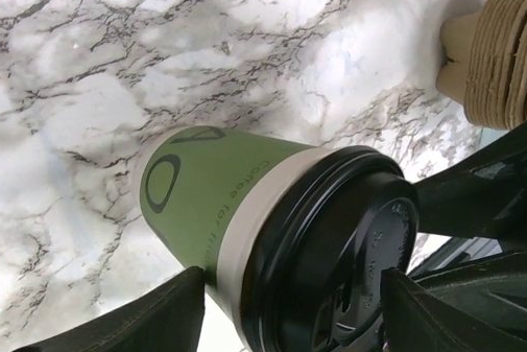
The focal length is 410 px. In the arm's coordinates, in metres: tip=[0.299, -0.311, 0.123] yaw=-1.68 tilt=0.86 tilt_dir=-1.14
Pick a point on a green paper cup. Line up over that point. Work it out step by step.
Green paper cup: pixel (291, 226)
Spot straight below the gripper: (292, 276)
Gap right in the picture ≈ -0.008 m
Gap up in the picture ≈ 0.027 m
Picture right, in the arm's axes = (cos(yaw), sin(yaw)) = (cos(-1.68), sin(-1.68)) = (-0.109, -0.994)
Picture up, in the arm's axes = (-sin(yaw), cos(yaw)) = (0.994, -0.109)
Move = gap right · picture right + gap up · picture up = -0.008 · (-0.109, -0.994) + 0.027 · (0.994, -0.109) = (0.028, 0.005) m
Target = tip + move = (0.299, -0.311) + (0.028, 0.005) = (0.327, -0.306) m
Length of the move = √(0.028² + 0.005²) = 0.028 m
Lined up to begin with (within 0.02 m)? 0.028 ≥ 0.02, so no
